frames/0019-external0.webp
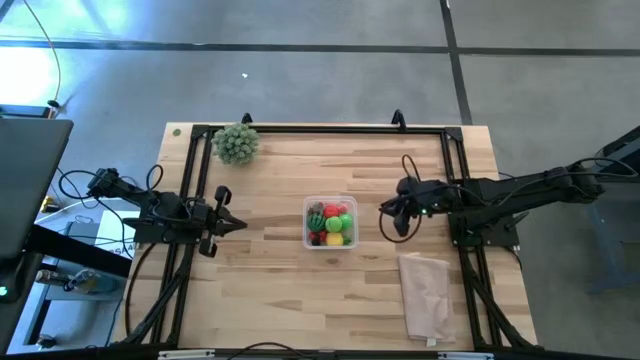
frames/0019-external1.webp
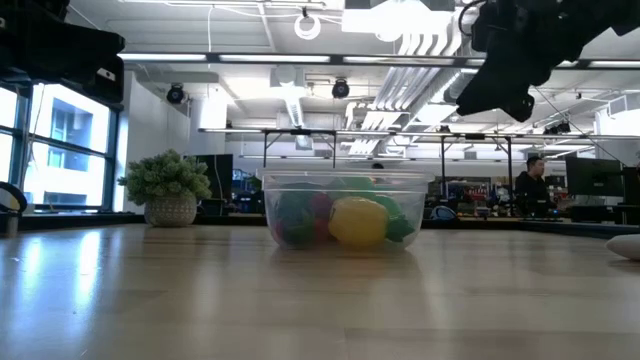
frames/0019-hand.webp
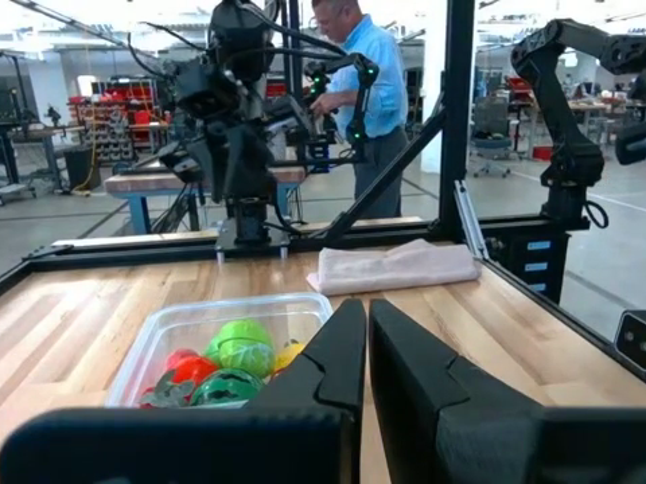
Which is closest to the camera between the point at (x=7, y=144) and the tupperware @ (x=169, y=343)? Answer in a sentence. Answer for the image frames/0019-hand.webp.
The tupperware @ (x=169, y=343) is the nearer one.
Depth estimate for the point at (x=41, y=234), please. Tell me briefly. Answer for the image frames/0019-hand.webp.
Looks like 341.5 centimetres.
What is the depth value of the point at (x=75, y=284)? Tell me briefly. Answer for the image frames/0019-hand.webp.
66.2 centimetres or so.
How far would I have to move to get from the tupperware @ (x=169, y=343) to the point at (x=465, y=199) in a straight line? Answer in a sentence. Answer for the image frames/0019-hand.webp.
That's roughly 53.3 centimetres.
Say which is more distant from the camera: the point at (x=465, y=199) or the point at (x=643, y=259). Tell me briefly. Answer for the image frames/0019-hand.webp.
Farther: the point at (x=643, y=259)
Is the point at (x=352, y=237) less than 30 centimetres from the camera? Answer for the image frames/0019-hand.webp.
No
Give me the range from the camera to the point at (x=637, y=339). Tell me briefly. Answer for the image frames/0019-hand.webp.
About 40.8 centimetres from the camera.
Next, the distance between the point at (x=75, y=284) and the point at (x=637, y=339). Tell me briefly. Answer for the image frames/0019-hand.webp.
About 72.4 centimetres, straight-line.
